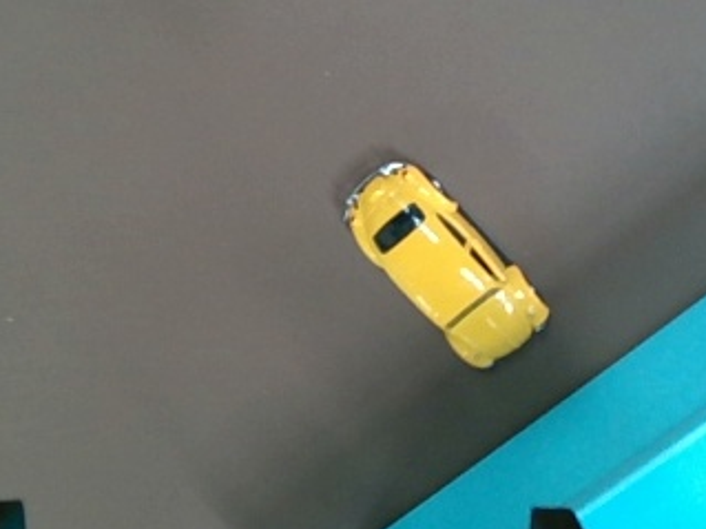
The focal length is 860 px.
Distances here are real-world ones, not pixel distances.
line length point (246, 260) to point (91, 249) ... 0.08 m.
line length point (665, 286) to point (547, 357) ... 0.07 m.
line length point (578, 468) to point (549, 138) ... 0.15 m.
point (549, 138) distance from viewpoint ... 0.39 m.
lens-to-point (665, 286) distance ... 0.41 m.
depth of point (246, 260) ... 0.42 m.
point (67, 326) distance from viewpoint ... 0.44 m.
